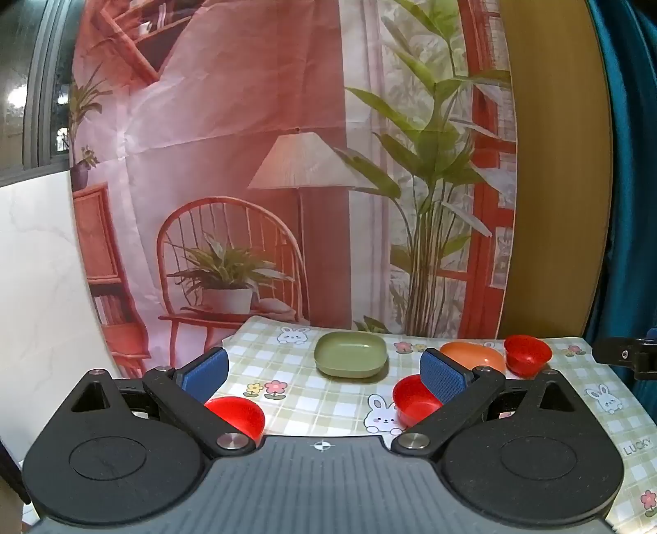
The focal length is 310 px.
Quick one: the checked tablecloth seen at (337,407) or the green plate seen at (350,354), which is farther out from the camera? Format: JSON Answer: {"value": "green plate"}
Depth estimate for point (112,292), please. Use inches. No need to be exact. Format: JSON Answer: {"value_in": 32}
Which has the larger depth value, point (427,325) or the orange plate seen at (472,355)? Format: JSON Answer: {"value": "point (427,325)"}
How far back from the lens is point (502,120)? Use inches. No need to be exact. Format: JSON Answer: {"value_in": 21}
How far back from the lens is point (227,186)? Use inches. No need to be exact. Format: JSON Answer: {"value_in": 26}
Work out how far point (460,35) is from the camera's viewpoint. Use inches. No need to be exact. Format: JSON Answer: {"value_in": 18}
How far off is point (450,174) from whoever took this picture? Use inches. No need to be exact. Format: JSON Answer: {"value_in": 23}
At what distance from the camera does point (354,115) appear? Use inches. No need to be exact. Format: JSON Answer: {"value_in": 23}
